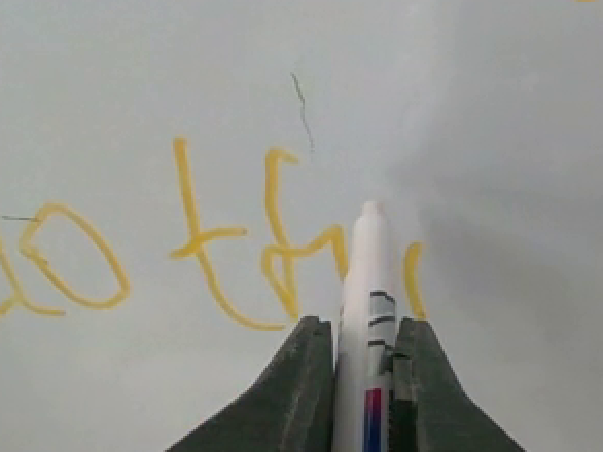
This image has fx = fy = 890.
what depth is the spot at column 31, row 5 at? 21.0 centimeters.
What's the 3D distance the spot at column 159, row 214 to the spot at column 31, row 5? 5.9 centimeters.
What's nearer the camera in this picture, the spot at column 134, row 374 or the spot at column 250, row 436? The spot at column 250, row 436.
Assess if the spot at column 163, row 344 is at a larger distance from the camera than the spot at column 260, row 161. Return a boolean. True
